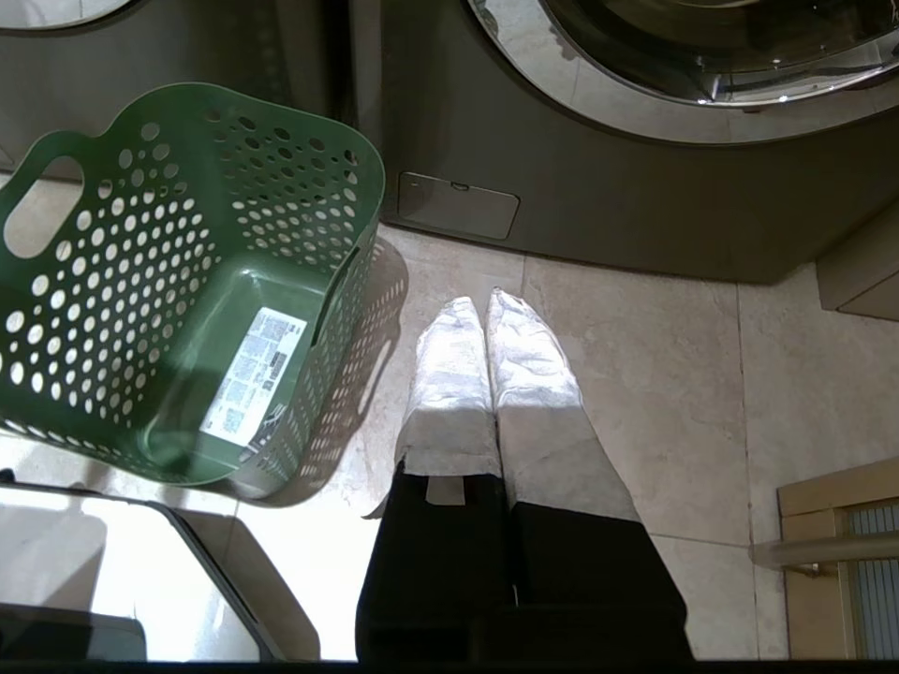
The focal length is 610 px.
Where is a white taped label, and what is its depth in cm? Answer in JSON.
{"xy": [253, 377], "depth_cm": 83.6}
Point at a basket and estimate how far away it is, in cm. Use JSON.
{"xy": [156, 338], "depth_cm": 77.7}
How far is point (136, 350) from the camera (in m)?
0.744
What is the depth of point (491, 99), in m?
0.661
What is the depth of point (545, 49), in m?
0.573
